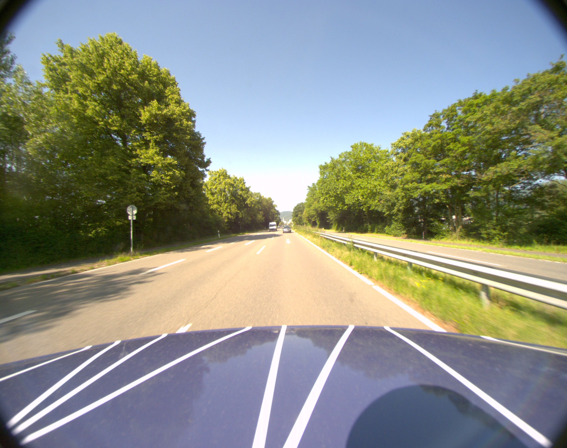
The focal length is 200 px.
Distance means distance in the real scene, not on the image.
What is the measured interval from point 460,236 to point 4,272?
31619mm

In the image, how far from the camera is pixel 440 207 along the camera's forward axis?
26.9m

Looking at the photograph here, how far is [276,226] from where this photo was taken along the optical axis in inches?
2070

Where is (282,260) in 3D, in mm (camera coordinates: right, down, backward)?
(-78, 1653, -9710)

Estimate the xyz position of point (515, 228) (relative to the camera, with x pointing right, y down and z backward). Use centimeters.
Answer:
(1654, 18, -1428)

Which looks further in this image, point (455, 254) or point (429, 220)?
point (429, 220)

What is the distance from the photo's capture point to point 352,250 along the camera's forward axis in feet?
30.3

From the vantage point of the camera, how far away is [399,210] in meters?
28.2

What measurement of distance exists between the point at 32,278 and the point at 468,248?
25.8 meters

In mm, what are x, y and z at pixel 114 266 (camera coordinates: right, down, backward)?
(-8277, 1968, -9697)

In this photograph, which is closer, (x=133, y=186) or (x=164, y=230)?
(x=133, y=186)

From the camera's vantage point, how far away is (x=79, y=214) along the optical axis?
12.0 m

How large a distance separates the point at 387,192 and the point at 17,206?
3578 centimetres

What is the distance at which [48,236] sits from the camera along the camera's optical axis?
1124 cm

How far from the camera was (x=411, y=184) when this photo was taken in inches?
937

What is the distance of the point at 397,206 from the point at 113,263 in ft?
101

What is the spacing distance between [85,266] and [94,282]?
16.0ft

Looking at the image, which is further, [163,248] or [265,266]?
[163,248]

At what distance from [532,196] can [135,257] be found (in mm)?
26621

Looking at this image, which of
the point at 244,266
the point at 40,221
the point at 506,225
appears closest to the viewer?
the point at 244,266

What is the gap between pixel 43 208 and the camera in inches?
421

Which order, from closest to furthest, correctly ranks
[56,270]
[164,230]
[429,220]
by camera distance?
[56,270] < [164,230] < [429,220]

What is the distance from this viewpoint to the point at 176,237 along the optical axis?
2379 cm
